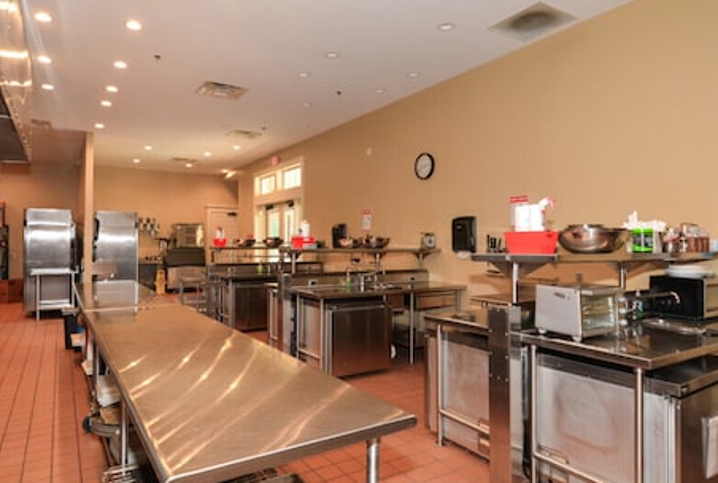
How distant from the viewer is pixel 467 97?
523cm

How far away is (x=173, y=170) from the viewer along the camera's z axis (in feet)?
40.2

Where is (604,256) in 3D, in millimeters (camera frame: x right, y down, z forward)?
(1370, 83, 2588)

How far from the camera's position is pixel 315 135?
8.22 metres

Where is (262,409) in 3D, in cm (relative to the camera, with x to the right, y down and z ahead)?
(-27, 47, 129)

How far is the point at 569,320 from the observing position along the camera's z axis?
2.35 meters

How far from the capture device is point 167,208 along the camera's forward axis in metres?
12.5

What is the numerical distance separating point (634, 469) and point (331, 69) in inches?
177

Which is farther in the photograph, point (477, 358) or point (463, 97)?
point (463, 97)

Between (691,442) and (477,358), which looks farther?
(477,358)

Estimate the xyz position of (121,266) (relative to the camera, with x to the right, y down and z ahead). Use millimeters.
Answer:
(-4607, 475, 8793)

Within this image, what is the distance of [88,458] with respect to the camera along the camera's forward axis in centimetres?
282

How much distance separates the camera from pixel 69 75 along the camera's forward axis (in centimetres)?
517

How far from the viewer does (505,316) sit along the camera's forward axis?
8.05 ft

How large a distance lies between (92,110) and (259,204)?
176 inches

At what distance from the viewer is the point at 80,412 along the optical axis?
3.58m

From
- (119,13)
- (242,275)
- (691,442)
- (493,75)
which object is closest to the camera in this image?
(691,442)

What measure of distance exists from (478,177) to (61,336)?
6.03 m

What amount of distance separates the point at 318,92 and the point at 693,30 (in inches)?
155

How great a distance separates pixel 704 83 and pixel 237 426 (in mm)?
3889

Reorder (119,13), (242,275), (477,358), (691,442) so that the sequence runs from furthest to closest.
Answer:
(242,275) → (119,13) → (477,358) → (691,442)

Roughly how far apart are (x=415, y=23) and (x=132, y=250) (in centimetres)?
735

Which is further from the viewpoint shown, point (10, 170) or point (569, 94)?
point (10, 170)
